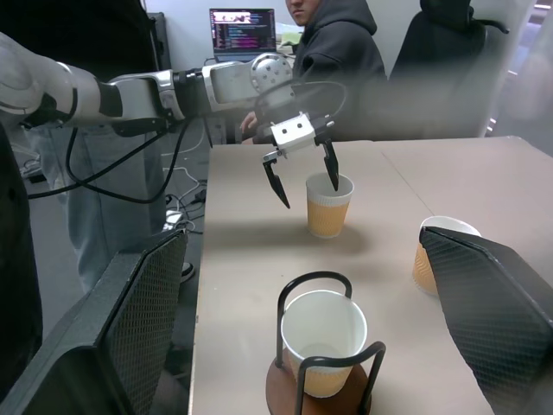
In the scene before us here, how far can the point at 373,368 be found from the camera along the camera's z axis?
26.6 centimetres

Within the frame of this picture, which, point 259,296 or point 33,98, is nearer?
point 33,98

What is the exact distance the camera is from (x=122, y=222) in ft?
2.655

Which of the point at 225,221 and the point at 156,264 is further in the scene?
the point at 225,221

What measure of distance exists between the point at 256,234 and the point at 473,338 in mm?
455

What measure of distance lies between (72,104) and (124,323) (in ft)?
1.229

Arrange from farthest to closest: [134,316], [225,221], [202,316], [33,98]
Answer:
1. [225,221]
2. [202,316]
3. [33,98]
4. [134,316]

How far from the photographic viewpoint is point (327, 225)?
504 millimetres

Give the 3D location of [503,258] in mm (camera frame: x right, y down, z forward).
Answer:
(51, 11, 74)

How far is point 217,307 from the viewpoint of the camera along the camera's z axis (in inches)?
16.38

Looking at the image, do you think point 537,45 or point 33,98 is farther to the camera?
point 537,45

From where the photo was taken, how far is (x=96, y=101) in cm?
39.0

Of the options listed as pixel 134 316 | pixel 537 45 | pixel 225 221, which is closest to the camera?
pixel 134 316

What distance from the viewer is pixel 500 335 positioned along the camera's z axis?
0.070m

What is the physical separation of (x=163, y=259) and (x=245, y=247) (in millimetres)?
422

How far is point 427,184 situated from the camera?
66.9cm

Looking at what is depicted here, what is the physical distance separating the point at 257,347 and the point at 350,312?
0.123 m

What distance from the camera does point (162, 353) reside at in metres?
0.080

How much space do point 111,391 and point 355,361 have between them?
0.214m

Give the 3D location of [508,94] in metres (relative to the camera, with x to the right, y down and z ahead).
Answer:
(0.679, -0.324, 0.966)

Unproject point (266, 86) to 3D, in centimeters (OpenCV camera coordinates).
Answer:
(-0.7, -15.3, 42.9)

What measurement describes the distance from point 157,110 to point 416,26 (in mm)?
1008

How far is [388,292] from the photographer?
0.437 m
